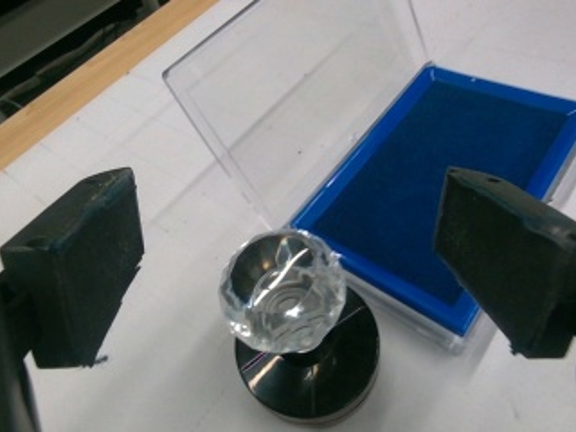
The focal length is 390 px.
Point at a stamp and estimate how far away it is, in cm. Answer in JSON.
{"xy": [283, 292], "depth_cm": 10.1}
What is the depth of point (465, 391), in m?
0.140
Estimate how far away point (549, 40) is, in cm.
23.7
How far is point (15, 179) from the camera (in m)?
0.269
